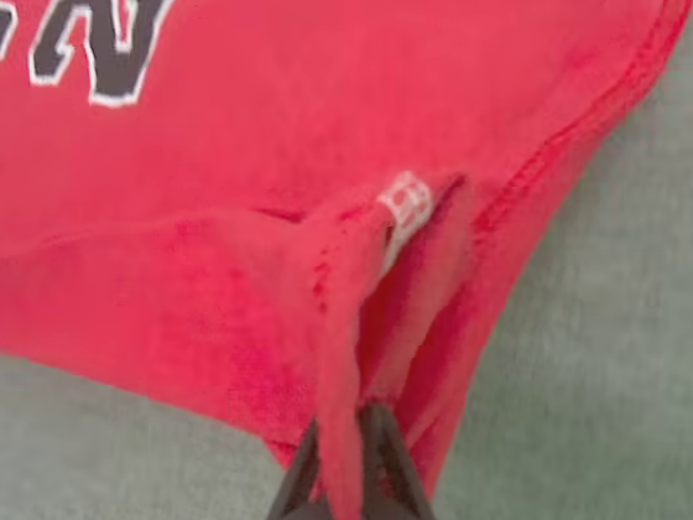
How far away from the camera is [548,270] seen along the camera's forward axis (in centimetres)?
16.5

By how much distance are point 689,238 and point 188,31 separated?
160mm

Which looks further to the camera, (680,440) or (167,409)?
(167,409)

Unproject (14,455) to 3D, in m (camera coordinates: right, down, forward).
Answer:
(-0.118, 0.068, 0.206)

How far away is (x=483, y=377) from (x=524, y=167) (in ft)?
0.177

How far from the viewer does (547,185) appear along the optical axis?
0.152 m

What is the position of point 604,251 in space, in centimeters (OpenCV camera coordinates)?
(6.8, -0.2, 16.2)

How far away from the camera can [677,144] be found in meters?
0.164

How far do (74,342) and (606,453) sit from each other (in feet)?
0.527

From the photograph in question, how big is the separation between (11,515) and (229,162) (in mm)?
143

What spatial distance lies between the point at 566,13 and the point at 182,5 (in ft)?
0.384

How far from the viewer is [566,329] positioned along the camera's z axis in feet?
0.520

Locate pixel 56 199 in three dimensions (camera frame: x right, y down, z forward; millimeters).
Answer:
(-99, -20, 214)

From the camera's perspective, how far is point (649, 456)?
14.2cm

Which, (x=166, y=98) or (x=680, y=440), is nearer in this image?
(x=680, y=440)

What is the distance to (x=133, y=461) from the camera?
0.188 meters

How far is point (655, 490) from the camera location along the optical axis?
0.139m

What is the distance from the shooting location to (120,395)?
19.6 centimetres

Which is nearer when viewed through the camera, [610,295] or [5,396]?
[610,295]

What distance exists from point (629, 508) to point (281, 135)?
0.139 m

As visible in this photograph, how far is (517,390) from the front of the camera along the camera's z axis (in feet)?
0.515
